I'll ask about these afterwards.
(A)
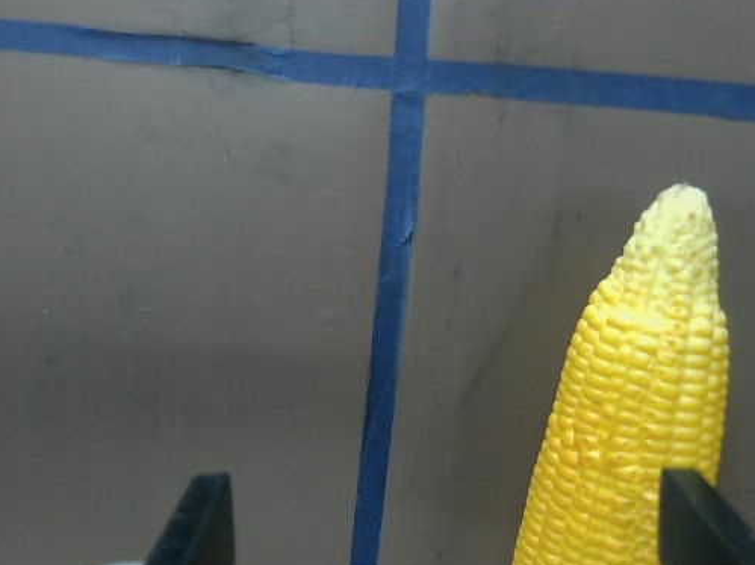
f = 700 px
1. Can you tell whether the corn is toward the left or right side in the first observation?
right
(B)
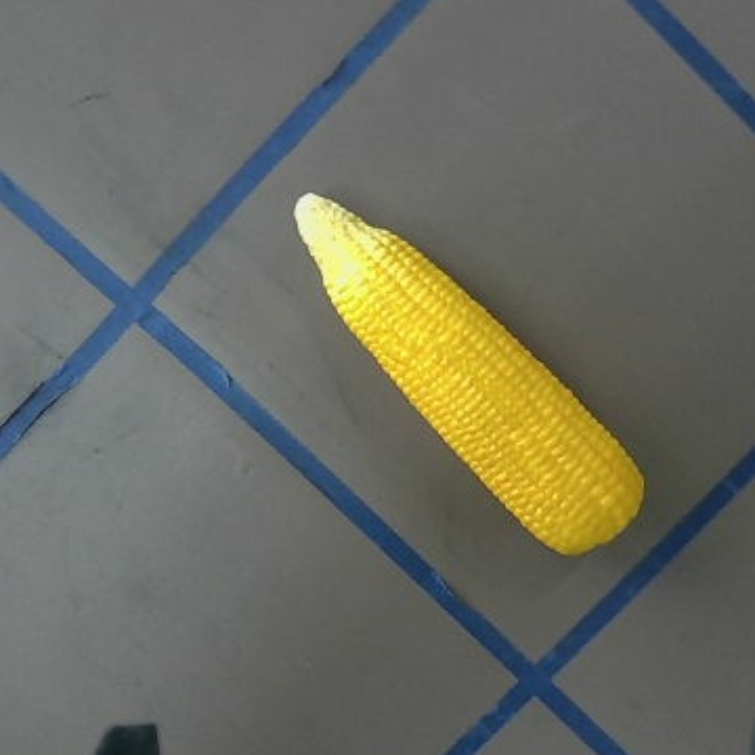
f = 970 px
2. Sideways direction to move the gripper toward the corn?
right
